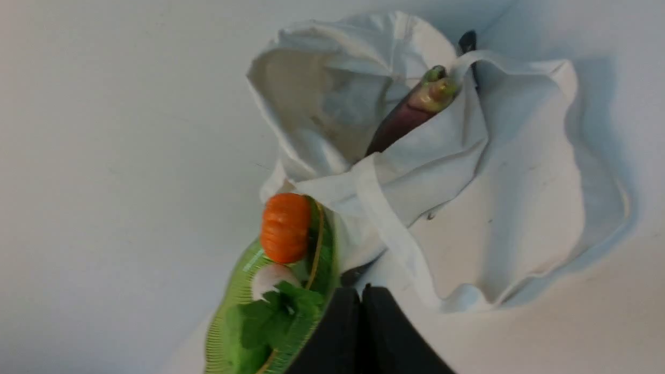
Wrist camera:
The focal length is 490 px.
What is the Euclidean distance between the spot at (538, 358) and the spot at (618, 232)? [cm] roughly 8.9 cm
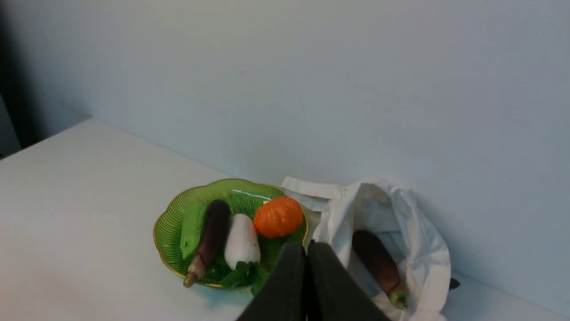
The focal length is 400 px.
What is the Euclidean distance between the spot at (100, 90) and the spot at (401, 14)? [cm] roughly 68.2 cm
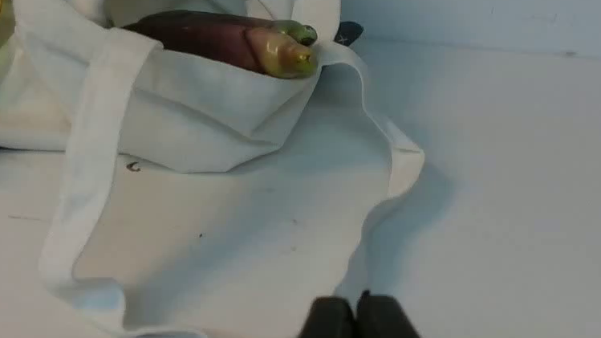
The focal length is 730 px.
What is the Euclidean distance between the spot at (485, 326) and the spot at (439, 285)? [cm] roughly 3.0 cm
